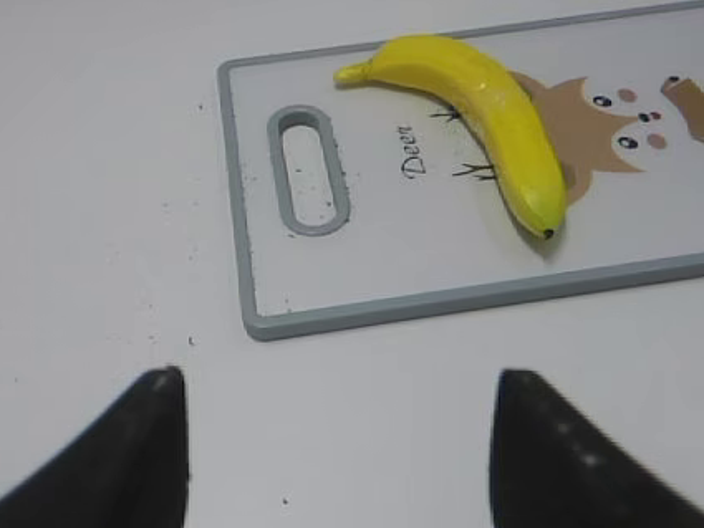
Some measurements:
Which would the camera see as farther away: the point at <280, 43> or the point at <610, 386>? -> point at <280, 43>
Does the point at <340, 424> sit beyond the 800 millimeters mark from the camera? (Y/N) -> N
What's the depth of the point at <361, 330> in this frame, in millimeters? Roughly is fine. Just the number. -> 419
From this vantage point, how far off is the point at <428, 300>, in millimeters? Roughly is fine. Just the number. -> 423
